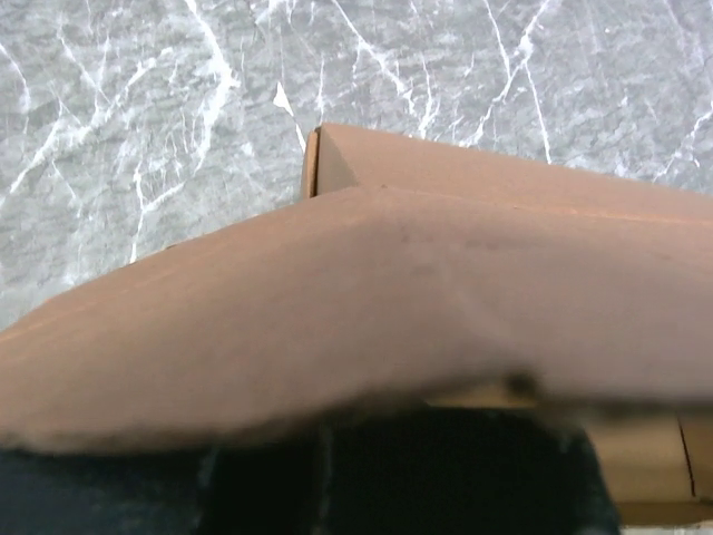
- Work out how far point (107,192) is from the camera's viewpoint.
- 258 millimetres
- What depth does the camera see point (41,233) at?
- 242 millimetres
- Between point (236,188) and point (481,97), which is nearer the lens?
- point (236,188)
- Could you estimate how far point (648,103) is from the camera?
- 397 millimetres
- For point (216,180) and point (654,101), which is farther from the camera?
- point (654,101)
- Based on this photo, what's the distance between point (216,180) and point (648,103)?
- 391 millimetres
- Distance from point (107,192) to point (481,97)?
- 283 millimetres
